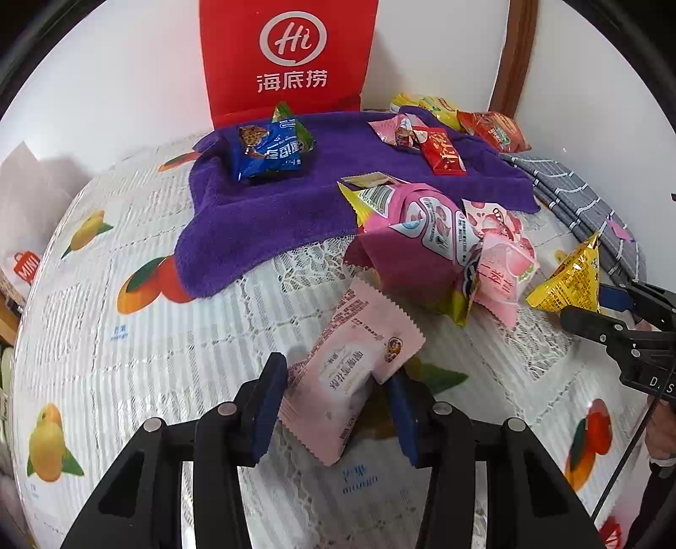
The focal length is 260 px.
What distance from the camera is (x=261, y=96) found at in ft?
0.860

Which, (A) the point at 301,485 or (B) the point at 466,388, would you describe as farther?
(B) the point at 466,388

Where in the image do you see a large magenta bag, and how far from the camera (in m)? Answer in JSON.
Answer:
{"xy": [413, 249], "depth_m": 0.102}

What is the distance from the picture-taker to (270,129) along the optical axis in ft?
0.630

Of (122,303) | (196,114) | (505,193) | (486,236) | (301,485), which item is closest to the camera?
(301,485)

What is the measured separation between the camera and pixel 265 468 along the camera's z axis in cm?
9.7

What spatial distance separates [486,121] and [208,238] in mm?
492

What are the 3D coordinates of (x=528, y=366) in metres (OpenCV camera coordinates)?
(0.127, 0.047, 0.129)

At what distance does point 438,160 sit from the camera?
0.814 feet

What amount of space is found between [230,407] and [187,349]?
77 mm

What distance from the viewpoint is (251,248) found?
16.1 cm

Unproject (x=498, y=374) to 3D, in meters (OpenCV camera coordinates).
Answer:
(0.099, 0.048, 0.128)

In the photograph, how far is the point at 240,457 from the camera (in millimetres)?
62

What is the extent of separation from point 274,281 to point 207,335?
5.5cm

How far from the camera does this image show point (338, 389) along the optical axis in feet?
0.337

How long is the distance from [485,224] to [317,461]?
0.219 metres

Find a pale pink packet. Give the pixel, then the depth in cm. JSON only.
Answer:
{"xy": [350, 368], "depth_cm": 10.4}

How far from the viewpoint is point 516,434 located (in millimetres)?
57

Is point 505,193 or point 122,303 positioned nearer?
point 122,303

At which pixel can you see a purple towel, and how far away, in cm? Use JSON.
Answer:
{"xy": [295, 211], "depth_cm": 16.3}

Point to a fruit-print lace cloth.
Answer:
(126, 380)
